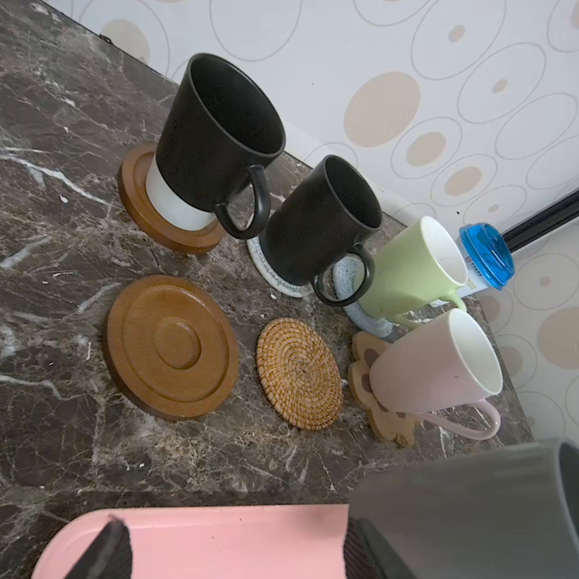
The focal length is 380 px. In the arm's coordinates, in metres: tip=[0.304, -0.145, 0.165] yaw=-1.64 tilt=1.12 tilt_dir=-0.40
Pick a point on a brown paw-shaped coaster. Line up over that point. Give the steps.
Brown paw-shaped coaster: pixel (393, 424)
Going straight down, the gripper lands at: (70, 569)
Gap right in the picture ≈ 0.308 m
Gap up in the picture ≈ 0.129 m
Picture right, in the arm's axes = (cos(yaw), sin(yaw)) = (cos(-1.64), sin(-1.64)) = (-0.069, -0.998)
Picture up, in the arm's axes = (-sin(yaw), cos(yaw)) = (0.998, -0.069)
Move = gap right · picture right + gap up · picture up = 0.308 · (-0.069, -0.998) + 0.129 · (0.998, -0.069) = (0.107, -0.316) m
New position = tip + move = (0.304, -0.145) + (0.107, -0.316) = (0.411, -0.461) m
Length of the move = √(0.107² + (-0.316)²) = 0.334 m
Lined up before moving (within 0.02 m)? 0.334 ≥ 0.02, so no
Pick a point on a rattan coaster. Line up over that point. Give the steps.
Rattan coaster: pixel (296, 365)
Going straight down, the gripper lands at: (70, 569)
Gap right in the picture ≈ 0.171 m
Gap up in the picture ≈ 0.158 m
Picture right, in the arm's axes = (cos(yaw), sin(yaw)) = (cos(-1.64), sin(-1.64)) = (-0.069, -0.998)
Picture up, in the arm's axes = (-sin(yaw), cos(yaw)) = (0.998, -0.069)
Move = gap right · picture right + gap up · picture up = 0.171 · (-0.069, -0.998) + 0.158 · (0.998, -0.069) = (0.146, -0.182) m
New position = tip + move = (0.304, -0.145) + (0.146, -0.182) = (0.450, -0.327) m
Length of the move = √(0.146² + (-0.182)²) = 0.233 m
Lined up before moving (within 0.02 m)? 0.233 ≥ 0.02, so no
